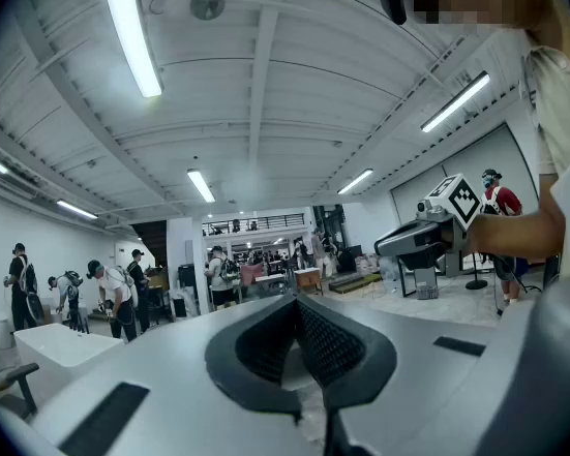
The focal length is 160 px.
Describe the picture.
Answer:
A wide-angle view from a gripper with dark textured jaws shows a large white room with strip lights, where several people, many wearing backpacks, stand or bend around the space, and an arm at the right is by a grey device with a tag cube.
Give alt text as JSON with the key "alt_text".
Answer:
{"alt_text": "Fisheye view from a gripper in a large white room with strip lights, with several people in the background and a tagged device at the right."}
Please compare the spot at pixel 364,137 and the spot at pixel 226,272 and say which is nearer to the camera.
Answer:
the spot at pixel 364,137
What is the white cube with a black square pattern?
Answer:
It is a marker cube with a printed black-and-white tag on it, attached to a hand-held device.
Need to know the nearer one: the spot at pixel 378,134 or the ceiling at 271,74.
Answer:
the ceiling at 271,74
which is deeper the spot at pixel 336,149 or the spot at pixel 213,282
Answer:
the spot at pixel 213,282
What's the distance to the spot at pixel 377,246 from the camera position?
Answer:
0.8 feet
